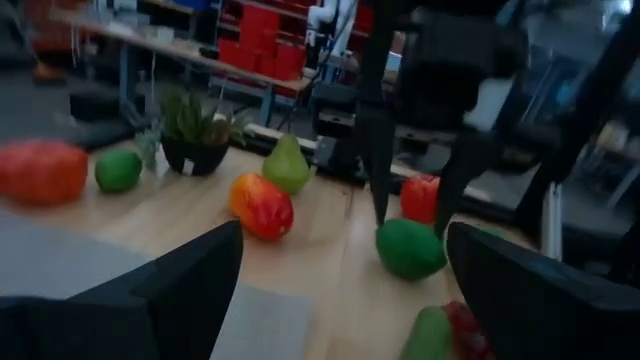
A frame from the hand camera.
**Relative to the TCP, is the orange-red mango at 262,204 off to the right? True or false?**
false

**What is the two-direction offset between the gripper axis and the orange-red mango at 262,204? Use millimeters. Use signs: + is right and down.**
-80, 97

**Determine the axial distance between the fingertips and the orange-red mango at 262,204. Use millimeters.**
249

